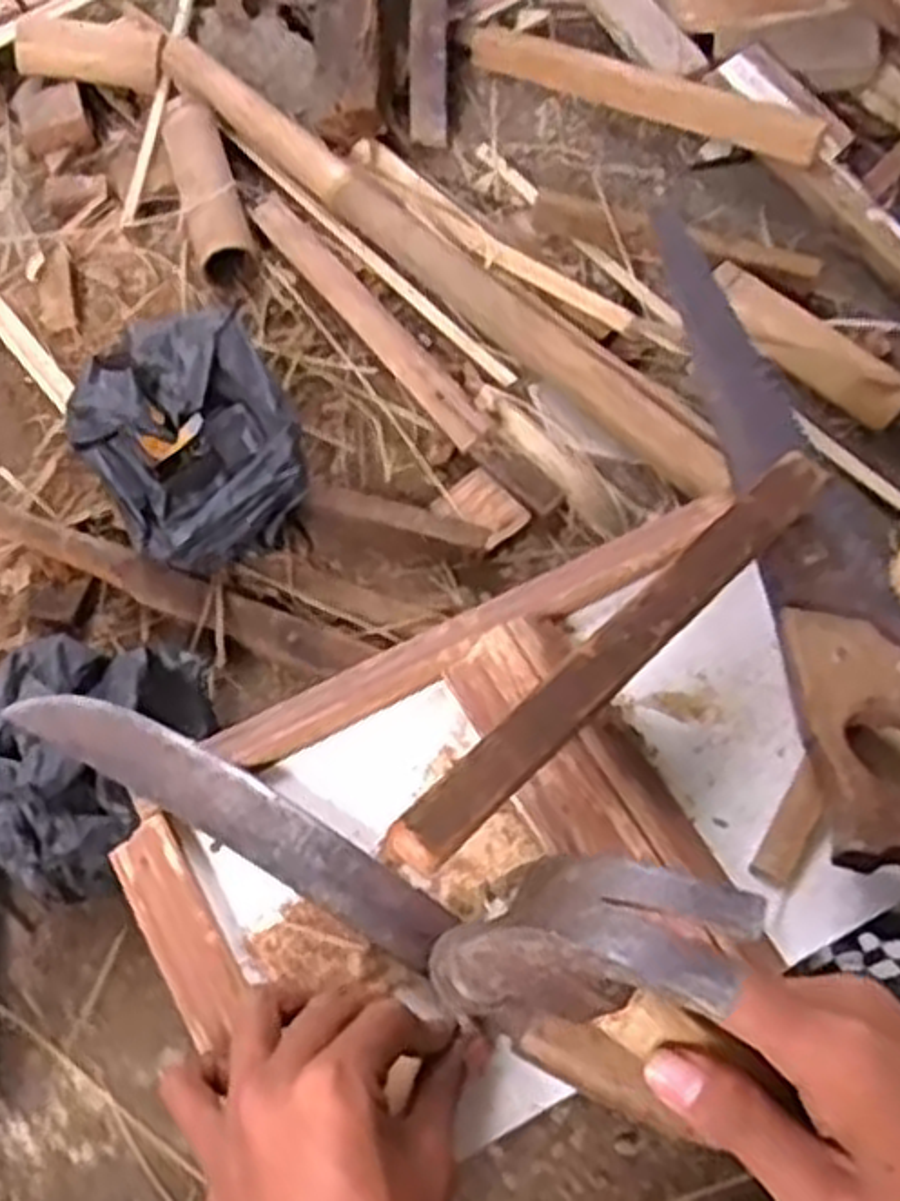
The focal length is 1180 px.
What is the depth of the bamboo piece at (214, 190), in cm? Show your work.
Endpoints: (174, 99), (233, 283)
Real size ≈ 17.1 cm
Apparent size = sqrt((233 - 174)^2 + (283 - 99)^2) = 193 px
Distance = focal length * real size / apparent size = 1180 * 17.1 / 193 = 104.5 cm
